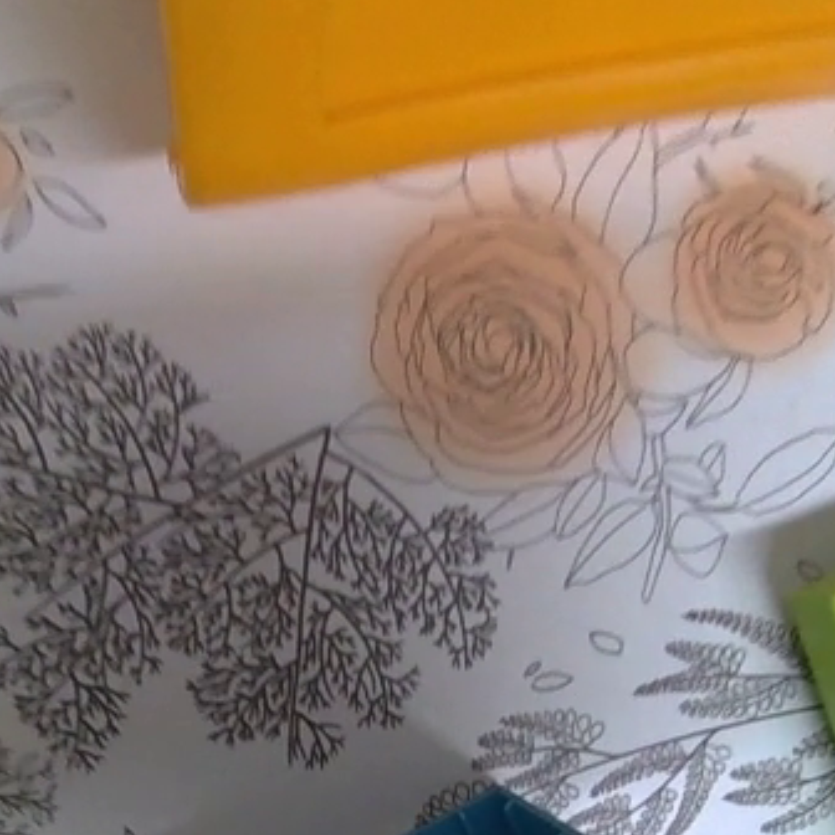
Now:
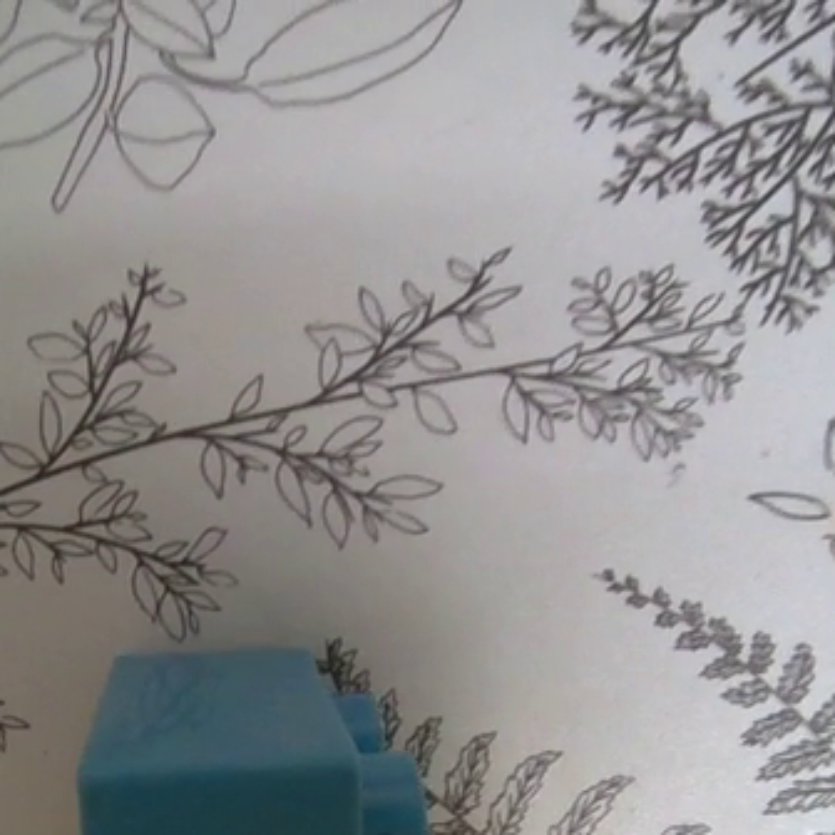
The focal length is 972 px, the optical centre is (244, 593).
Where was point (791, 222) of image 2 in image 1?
[75, 703]
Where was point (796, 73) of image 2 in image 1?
[62, 610]
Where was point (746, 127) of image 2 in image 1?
[35, 647]
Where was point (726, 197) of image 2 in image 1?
[29, 691]
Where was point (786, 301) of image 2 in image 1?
[81, 754]
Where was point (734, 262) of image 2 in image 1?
[41, 732]
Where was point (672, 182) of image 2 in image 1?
out of view
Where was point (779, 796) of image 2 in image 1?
out of view
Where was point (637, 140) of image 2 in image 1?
out of view
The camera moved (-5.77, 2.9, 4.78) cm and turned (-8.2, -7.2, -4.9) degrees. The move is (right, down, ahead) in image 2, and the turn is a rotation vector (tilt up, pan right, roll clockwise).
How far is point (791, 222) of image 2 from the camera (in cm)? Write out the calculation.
In image 1: (75, 703)
Lens distortion: small
With the camera's turn undone = (75, 703) rotated by (8.2, 7.2, 4.9) degrees = (197, 553)
Shift in x = 197 - 791 = -594 px
Pixels from centre = 197 - 244 = -47 px
Depth = (focal length * move right - pixels from centre * move ahead) / shift = (972 * (-5.77) - (-47) * 4.78) / (-594) = (-5608.44 - (-224.66)) / (-594) = -5383.78 / (-594) = 9.1 cm
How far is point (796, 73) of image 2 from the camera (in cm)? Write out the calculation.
In image 1: (62, 610)
Lens distortion: small
With the camera's turn undone = (62, 610) rotated by (8.2, 7.2, 4.9) degrees = (190, 461)
Shift in x = 190 - 796 = -606 px
Pixels from centre = 190 - 244 = -54 px
Depth = (focal length * move right - pixels from centre * move ahead) / shift = (972 * (-5.77) - (-54) * 4.78) / (-606) = (-5608.44 - (-258.12)) / (-606) = -5350.32 / (-606) = 8.8 cm
